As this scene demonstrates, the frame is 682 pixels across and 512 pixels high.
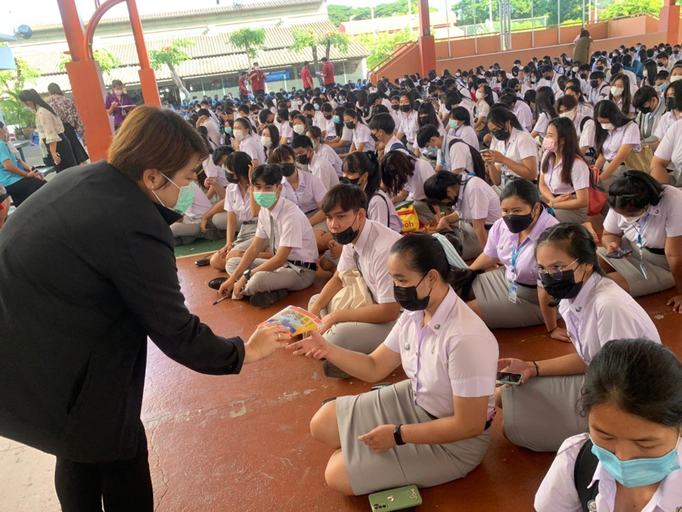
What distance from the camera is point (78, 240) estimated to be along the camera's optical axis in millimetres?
1559

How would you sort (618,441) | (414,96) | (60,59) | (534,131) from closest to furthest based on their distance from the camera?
1. (618,441)
2. (534,131)
3. (414,96)
4. (60,59)

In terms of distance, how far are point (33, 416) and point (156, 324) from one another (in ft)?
1.46

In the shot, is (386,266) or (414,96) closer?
(386,266)

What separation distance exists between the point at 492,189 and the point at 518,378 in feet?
8.76

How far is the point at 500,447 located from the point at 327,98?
13.1m

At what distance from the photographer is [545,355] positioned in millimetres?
3296

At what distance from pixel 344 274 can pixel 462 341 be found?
1630 mm

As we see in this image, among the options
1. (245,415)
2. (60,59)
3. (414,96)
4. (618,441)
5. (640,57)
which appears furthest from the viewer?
(60,59)

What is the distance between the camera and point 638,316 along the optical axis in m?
2.13

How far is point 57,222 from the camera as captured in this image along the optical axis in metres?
1.57

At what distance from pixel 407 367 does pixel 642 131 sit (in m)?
6.91

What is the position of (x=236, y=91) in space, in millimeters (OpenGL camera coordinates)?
(-5370, 8439, -28129)

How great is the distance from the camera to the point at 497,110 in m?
5.57

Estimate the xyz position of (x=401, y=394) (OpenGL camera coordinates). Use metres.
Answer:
(0.27, -0.61, -2.43)

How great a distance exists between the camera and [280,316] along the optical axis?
8.95 ft

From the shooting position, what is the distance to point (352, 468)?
225 centimetres

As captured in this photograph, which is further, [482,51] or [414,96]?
[482,51]

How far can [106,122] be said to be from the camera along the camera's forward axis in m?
9.44

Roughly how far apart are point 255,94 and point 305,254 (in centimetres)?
1493

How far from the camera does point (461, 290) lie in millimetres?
3863

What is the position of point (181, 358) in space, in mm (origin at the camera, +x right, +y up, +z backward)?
(-528, -340, -1809)

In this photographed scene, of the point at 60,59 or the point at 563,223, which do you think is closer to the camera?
the point at 563,223
